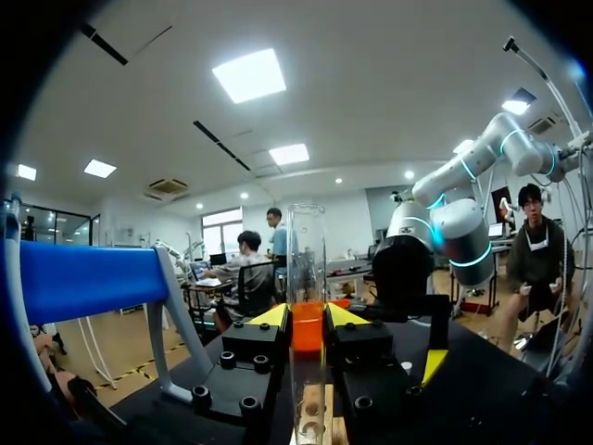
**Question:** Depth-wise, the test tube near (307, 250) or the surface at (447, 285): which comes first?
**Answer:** That's the test tube near (307, 250).

